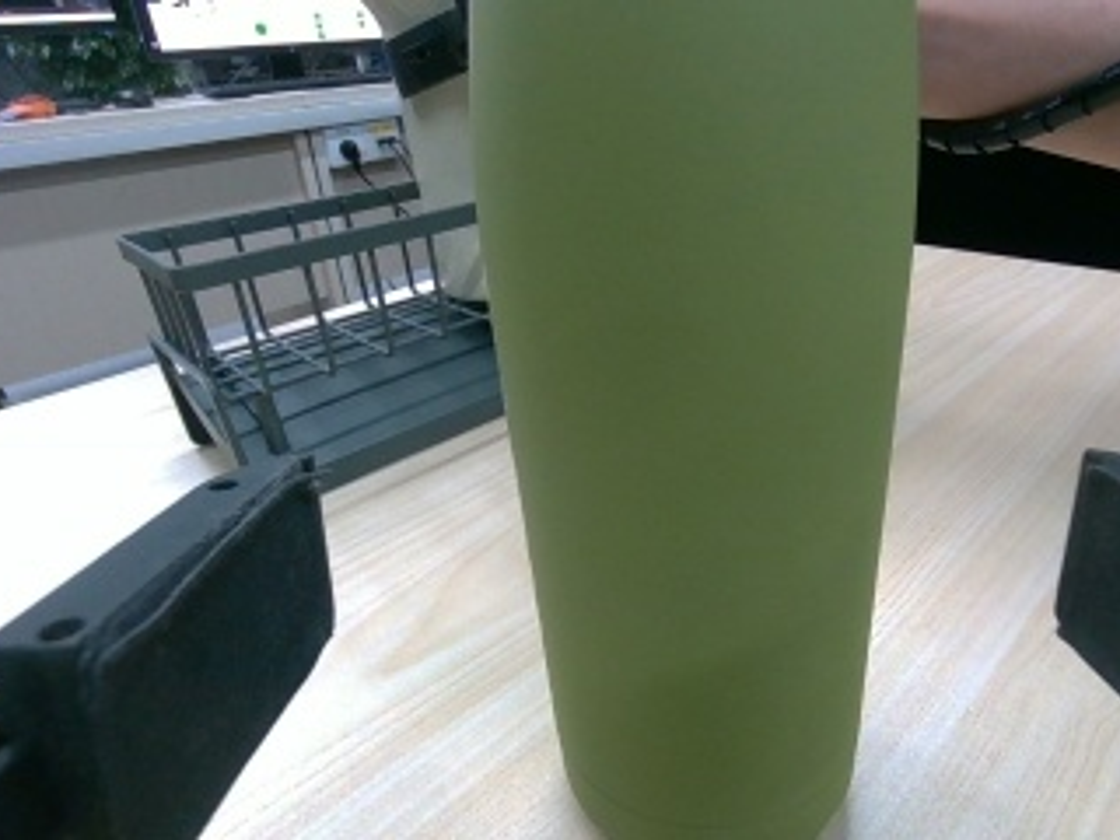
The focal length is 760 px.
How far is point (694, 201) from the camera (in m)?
0.092
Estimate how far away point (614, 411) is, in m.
0.107
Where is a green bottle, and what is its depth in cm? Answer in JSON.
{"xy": [698, 404], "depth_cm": 10.4}
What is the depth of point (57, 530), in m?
0.309
